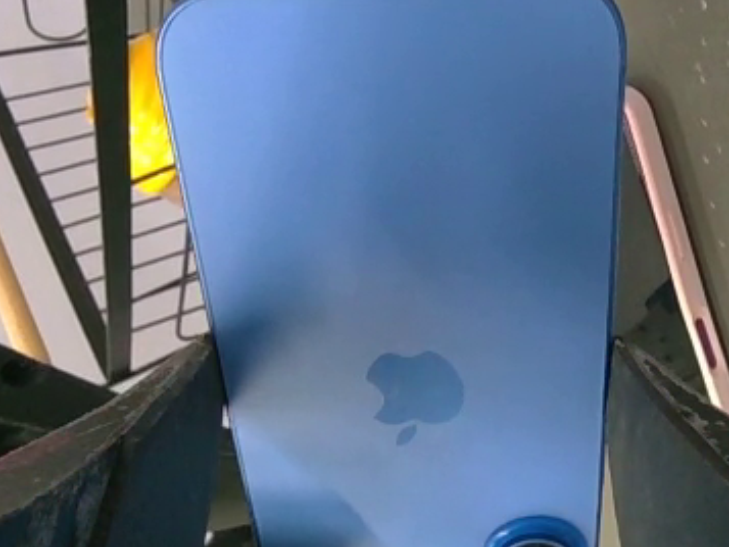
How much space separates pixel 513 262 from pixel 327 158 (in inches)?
1.39

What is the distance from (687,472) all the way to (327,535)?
89 mm

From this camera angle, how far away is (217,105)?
124mm

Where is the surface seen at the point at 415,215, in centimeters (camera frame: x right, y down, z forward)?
(0.8, -0.9, 13.0)

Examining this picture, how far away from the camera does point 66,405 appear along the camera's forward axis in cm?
19.3

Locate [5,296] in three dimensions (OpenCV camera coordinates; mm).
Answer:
(-250, 16, 585)

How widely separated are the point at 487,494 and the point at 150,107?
0.429m

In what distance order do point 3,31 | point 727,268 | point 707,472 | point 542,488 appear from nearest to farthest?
point 707,472 < point 542,488 < point 727,268 < point 3,31

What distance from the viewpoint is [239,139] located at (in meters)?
0.126

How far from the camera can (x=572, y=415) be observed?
14.6cm

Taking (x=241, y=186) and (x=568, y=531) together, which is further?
(x=568, y=531)

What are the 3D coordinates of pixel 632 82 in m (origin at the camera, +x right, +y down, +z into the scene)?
(0.096, -0.068, 0.277)

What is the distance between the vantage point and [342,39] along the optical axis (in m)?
0.117

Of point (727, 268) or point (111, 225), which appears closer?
point (727, 268)

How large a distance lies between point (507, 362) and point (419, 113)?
0.048 m

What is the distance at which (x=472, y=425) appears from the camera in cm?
14.9

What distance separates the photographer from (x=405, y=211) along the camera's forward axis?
0.425 ft

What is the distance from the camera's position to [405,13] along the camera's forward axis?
0.114m

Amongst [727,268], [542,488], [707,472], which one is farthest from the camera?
[727,268]

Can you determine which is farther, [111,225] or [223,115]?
[111,225]

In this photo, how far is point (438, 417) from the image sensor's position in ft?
0.487

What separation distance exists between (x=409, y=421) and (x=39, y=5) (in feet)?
2.613

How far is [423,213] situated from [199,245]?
0.037 m
